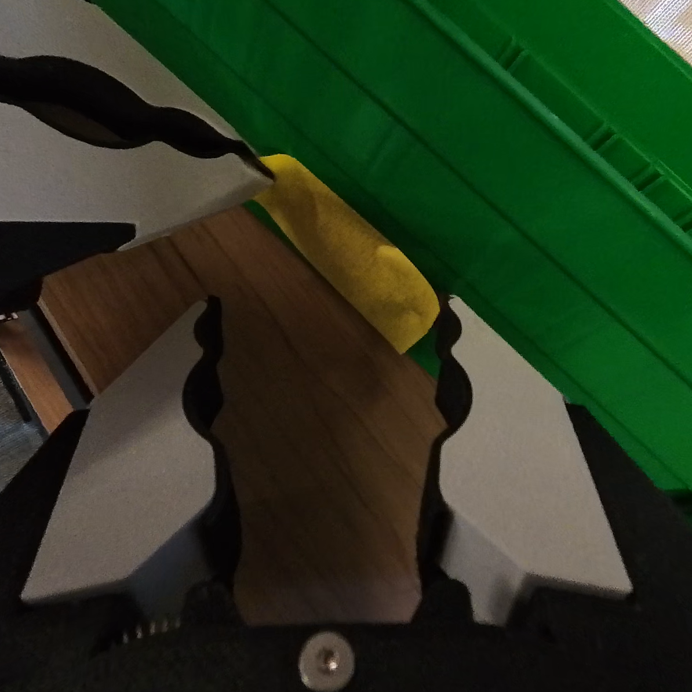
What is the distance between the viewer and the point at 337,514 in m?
0.150

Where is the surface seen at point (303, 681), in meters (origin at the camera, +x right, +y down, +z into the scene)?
(-0.005, 0.036, 0.050)

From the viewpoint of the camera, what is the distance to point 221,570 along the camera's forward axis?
7.8 cm

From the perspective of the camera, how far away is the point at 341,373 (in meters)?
0.173

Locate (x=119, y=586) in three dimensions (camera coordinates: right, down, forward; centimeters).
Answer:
(-3.0, 3.2, 6.1)

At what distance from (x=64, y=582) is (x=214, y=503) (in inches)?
0.83

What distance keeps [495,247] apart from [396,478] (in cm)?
8.5

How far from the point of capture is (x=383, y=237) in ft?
0.494

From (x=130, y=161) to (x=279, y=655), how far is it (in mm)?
106

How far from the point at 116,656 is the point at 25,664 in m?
0.012

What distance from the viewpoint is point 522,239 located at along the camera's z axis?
123mm

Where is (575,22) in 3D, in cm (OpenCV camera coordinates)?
(8.5, -12.0, 17.3)

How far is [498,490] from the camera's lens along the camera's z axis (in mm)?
75

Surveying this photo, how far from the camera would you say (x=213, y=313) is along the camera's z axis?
4.92 inches

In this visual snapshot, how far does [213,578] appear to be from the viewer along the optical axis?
0.253ft

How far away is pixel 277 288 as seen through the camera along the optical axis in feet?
0.580
